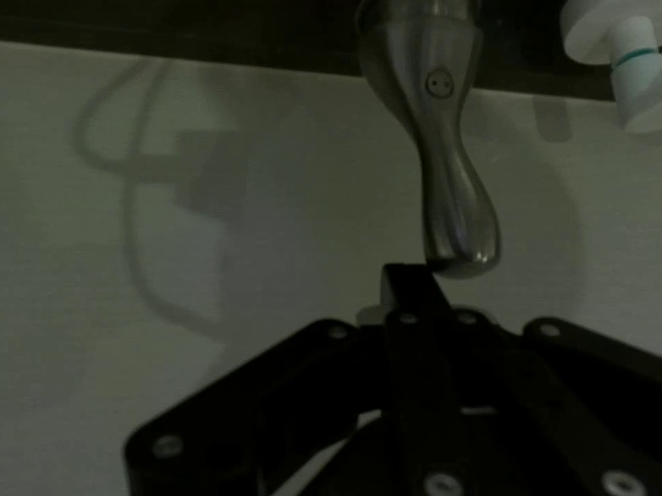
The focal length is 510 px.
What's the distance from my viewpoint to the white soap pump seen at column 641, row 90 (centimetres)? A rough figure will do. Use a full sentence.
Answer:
From the lens, the white soap pump seen at column 641, row 90 is about 24 cm away.
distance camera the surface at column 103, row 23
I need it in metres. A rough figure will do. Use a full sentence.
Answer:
The camera sees the surface at column 103, row 23 at a depth of 0.26 m.
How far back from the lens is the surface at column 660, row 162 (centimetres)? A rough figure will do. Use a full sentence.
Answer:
The surface at column 660, row 162 sits 35 cm from the camera.
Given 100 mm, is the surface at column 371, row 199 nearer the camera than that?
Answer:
No.
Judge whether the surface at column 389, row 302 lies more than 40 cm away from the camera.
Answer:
No.
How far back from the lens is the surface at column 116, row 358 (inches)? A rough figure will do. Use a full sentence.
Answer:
The z-distance from the camera to the surface at column 116, row 358 is 10 in.
